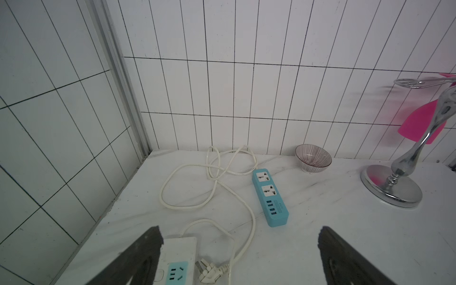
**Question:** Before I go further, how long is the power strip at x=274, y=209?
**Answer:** About 0.152 m.

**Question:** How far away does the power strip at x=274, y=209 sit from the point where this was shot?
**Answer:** About 0.383 m.

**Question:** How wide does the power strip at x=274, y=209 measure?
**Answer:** About 0.054 m.

